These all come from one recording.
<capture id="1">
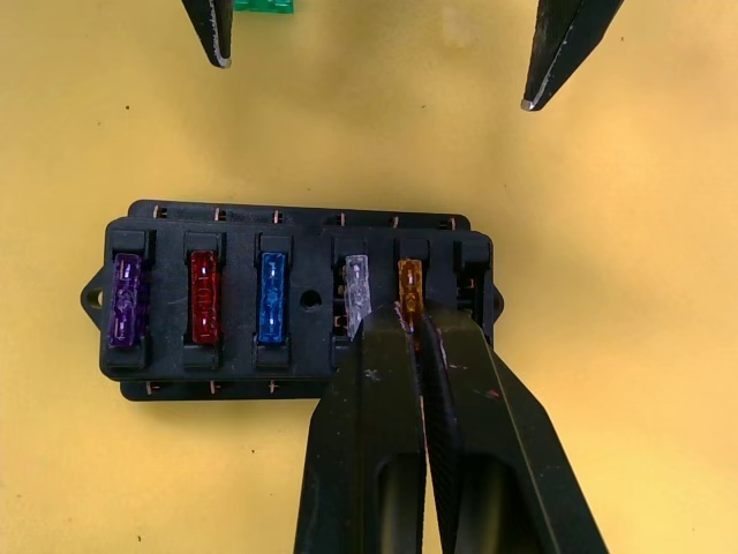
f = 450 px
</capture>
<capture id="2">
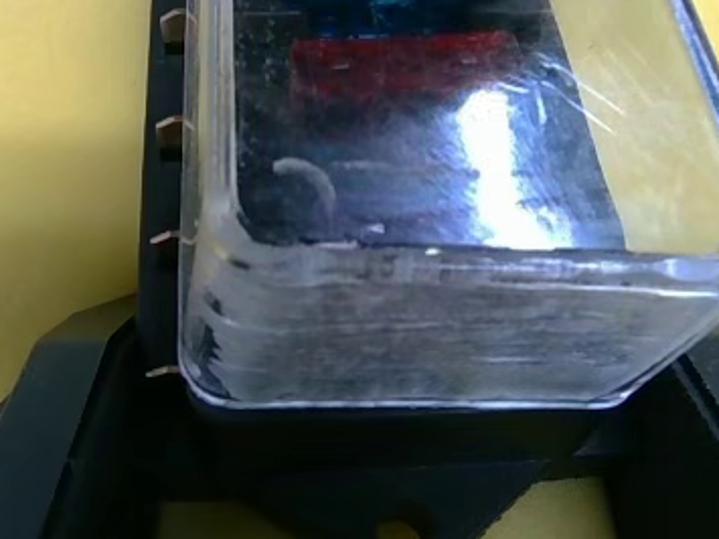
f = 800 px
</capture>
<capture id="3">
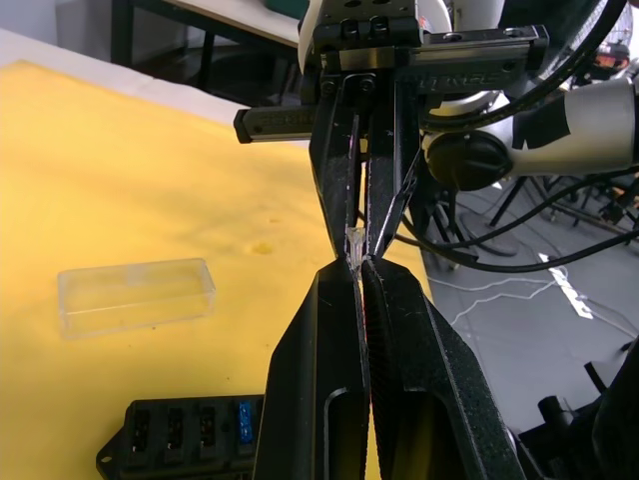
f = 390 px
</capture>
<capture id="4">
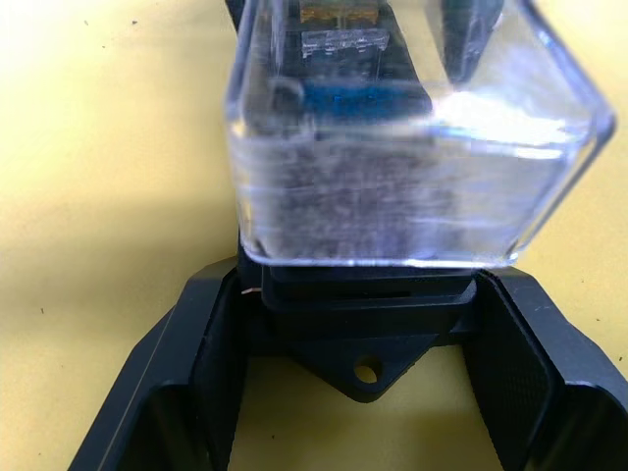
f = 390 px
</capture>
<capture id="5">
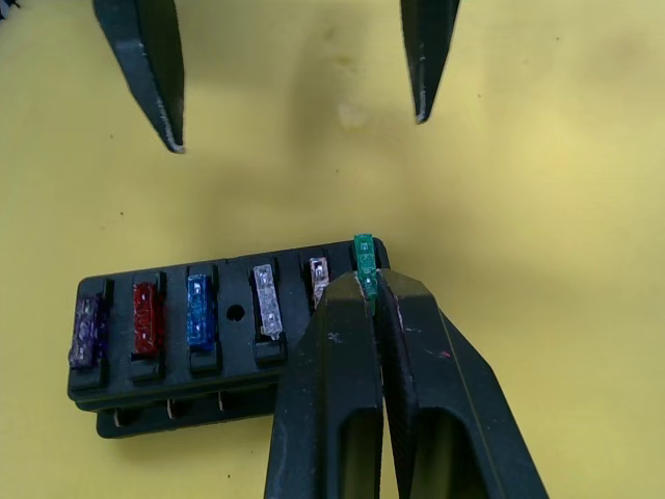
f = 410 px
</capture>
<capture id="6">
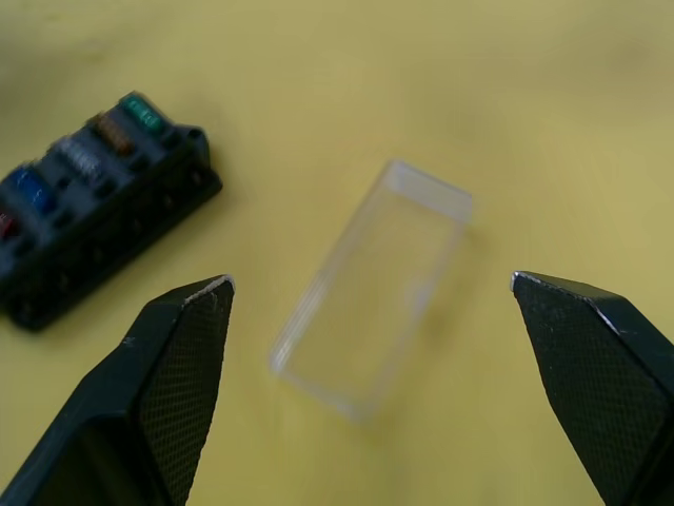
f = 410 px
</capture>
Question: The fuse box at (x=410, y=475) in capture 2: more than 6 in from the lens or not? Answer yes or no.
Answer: no

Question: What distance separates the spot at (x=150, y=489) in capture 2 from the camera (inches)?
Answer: 2.9 in

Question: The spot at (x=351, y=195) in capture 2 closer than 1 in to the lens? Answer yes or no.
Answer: no

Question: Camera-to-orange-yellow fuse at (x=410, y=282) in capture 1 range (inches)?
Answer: 4.0 in

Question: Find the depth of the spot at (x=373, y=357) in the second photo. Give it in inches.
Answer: 2.4 in

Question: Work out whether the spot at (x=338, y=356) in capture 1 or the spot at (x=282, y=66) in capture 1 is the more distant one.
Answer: the spot at (x=282, y=66) in capture 1

